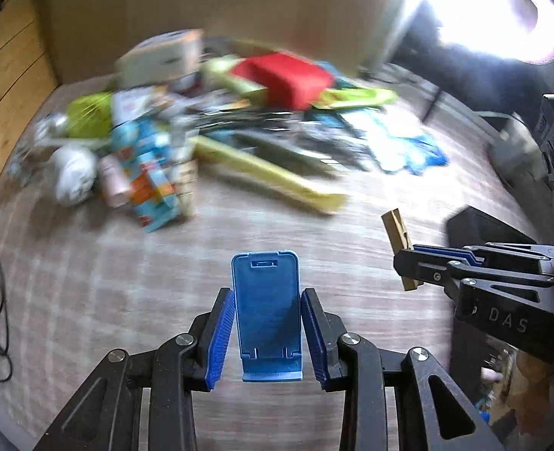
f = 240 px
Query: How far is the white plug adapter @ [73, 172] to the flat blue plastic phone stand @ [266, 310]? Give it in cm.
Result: 16.9 centimeters.
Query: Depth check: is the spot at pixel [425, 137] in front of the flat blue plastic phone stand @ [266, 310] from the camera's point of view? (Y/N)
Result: N.
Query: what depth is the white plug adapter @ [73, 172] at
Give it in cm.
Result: 12.3 centimeters.
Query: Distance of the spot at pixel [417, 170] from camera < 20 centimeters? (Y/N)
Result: N.
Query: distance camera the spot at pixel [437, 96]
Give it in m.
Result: 0.268 meters.
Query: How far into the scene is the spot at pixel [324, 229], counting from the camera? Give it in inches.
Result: 7.6 inches.
